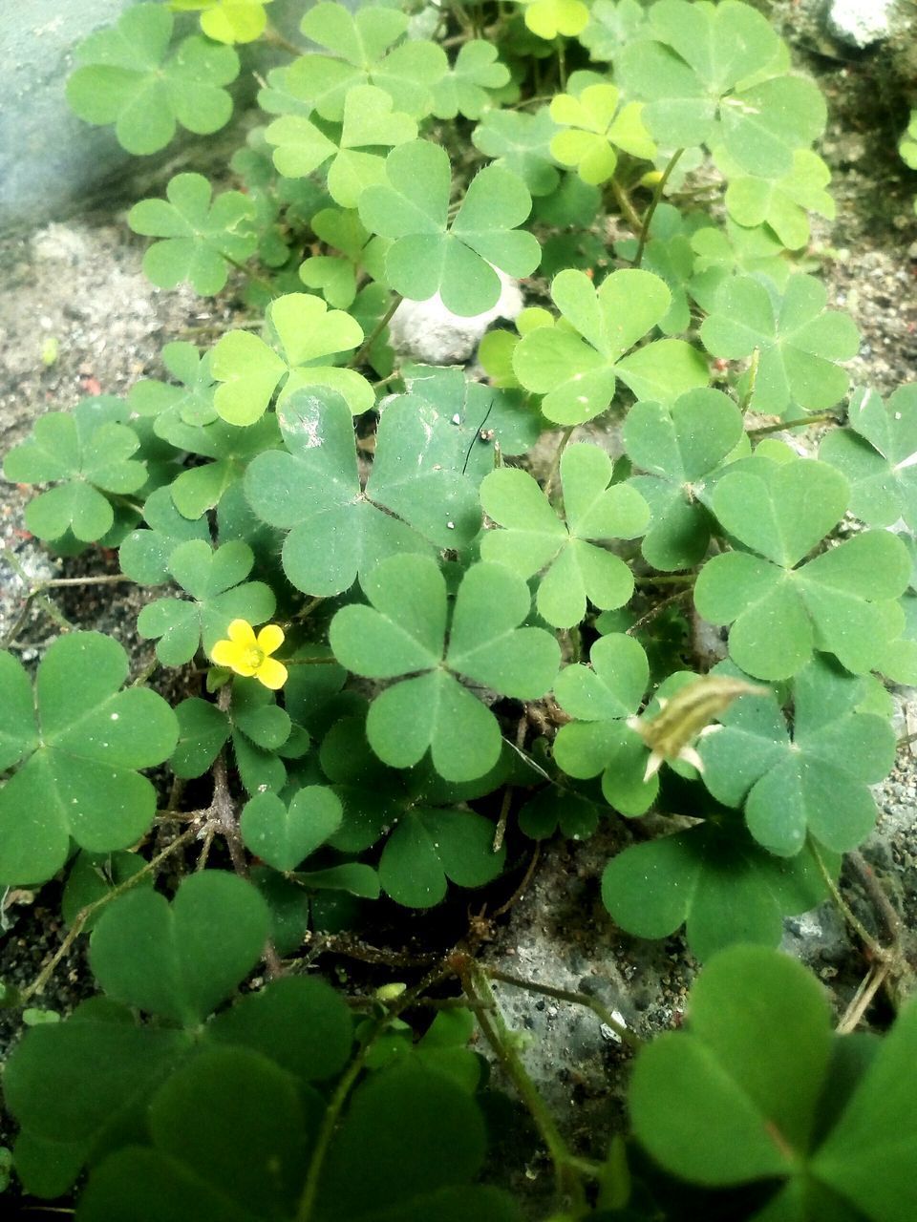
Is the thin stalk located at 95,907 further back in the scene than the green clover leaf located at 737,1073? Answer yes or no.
Yes.
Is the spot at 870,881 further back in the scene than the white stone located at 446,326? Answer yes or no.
No.
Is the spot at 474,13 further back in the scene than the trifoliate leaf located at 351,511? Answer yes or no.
Yes.
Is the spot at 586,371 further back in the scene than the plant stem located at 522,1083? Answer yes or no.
Yes.
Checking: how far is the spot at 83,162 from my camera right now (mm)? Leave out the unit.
131
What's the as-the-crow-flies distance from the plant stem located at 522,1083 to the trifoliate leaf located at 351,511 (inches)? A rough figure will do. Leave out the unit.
2
